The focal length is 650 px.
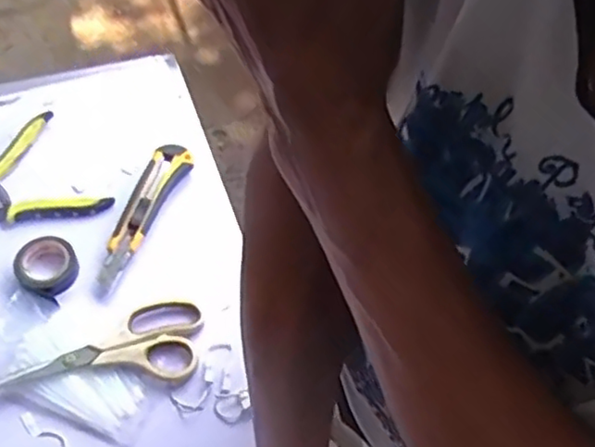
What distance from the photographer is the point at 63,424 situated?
544mm

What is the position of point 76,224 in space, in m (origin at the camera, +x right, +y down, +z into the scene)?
(-0.220, 0.001, 0.647)

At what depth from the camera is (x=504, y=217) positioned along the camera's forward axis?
26.5 cm

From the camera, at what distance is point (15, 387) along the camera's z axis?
1.806 feet

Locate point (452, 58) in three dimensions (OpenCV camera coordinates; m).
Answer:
(0.059, -0.062, 0.246)

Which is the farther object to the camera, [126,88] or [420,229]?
[126,88]

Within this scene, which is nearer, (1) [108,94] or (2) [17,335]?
(2) [17,335]

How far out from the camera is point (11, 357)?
1.847 feet

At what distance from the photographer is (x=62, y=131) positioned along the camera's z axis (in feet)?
2.326

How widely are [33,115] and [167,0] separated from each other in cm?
137.1

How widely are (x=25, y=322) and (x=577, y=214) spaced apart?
49.5 cm

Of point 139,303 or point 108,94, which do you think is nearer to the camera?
point 139,303

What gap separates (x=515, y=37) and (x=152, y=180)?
492 millimetres

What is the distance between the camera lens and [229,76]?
1753 millimetres

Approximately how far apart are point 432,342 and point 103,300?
16.83 inches

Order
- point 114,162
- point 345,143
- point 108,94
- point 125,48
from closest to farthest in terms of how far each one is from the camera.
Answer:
point 345,143, point 114,162, point 108,94, point 125,48

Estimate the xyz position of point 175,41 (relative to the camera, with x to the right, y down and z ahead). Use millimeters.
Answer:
(-369, -551, 1957)

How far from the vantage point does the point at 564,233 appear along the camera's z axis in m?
0.258

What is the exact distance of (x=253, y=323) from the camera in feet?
1.272

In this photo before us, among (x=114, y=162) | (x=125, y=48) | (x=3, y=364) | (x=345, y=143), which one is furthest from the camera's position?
(x=125, y=48)

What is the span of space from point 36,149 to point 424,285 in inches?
22.22

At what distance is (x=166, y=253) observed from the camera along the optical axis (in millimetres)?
628

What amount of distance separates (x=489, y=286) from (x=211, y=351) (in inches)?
13.69
